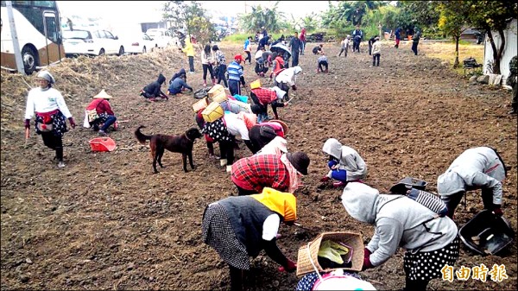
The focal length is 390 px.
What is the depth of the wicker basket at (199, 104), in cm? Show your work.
Opposite edges: (192, 108), (209, 101)
Actual span: about 34.1 cm
Span in the image = sqrt((209 - 192)^2 + (108 - 101)^2) = 18 px
Distance = focal length * actual span / span in the image = 390 * 34.1 / 18 = 738.8 cm
